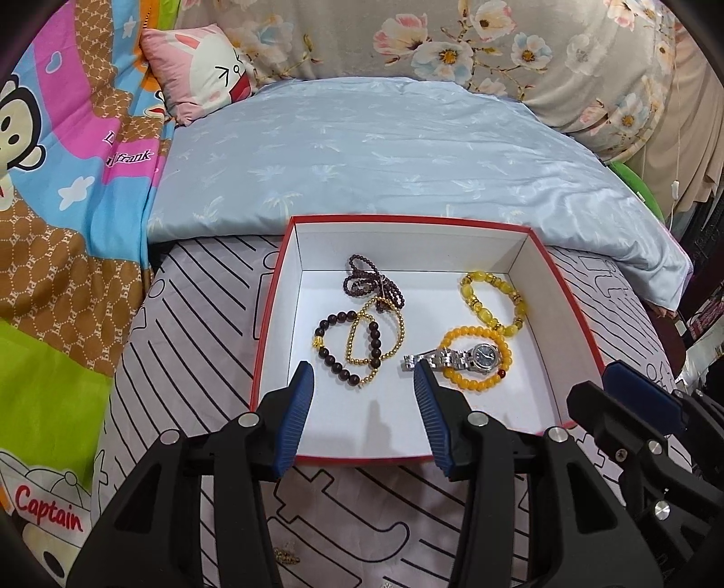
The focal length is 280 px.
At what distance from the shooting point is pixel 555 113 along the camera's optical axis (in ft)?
2.351

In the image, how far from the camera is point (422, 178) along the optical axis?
0.332 metres

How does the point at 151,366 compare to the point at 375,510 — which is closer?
the point at 375,510

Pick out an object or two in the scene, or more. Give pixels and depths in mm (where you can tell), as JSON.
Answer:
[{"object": "folded light blue quilt", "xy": [385, 149], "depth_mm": 384}, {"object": "silver watch", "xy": [457, 359], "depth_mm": 206}, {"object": "yellow stone bracelet", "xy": [490, 296]}, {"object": "colourful cartoon blanket", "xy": [59, 217]}, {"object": "dark bead bracelet", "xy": [375, 343]}, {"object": "pink rabbit pillow", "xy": [203, 68]}]

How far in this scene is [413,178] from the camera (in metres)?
0.329

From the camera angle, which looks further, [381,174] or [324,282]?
[381,174]

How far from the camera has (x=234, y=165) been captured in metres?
0.338

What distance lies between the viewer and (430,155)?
386mm

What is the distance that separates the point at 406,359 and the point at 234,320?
5.90 inches

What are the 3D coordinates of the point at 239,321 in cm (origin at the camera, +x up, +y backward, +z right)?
(-2.4, -22.6, -10.7)

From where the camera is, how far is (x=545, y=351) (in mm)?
211

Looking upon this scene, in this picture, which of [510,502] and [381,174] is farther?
[381,174]

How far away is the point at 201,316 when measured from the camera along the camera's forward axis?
8.94 inches

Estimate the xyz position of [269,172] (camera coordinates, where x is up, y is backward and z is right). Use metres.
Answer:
(0.157, -0.322, -0.120)

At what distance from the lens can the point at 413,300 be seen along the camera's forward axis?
25.1 cm

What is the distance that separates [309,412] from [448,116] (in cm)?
71.6

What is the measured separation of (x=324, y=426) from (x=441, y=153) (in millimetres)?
416

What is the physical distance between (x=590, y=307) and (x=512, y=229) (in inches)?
5.95
